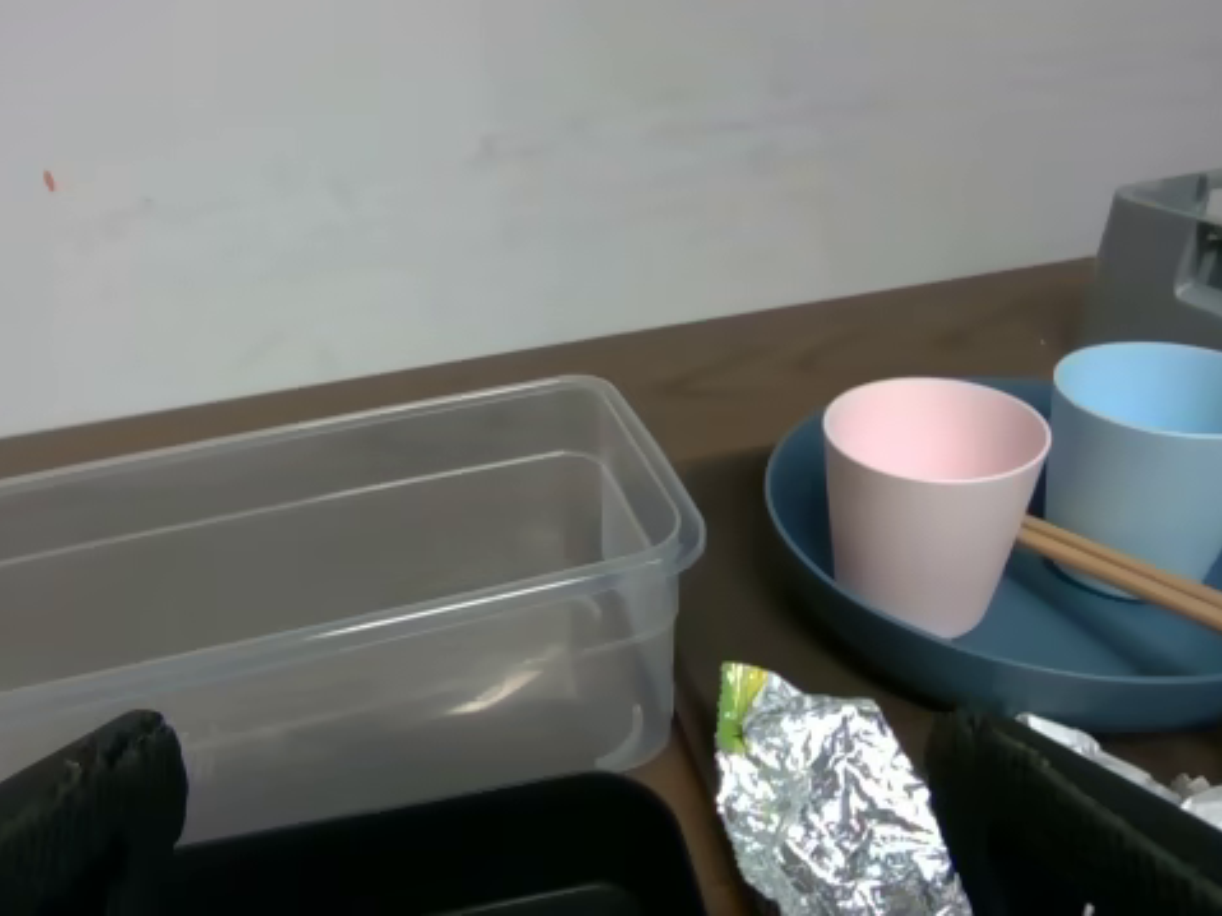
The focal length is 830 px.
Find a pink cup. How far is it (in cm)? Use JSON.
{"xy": [937, 442], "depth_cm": 31.9}
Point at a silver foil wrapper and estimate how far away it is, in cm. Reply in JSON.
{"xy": [825, 792], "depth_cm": 24.1}
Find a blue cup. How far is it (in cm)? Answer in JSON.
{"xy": [1131, 391], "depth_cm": 33.0}
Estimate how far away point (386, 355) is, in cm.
60.2
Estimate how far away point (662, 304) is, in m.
0.622
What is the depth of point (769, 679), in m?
0.262
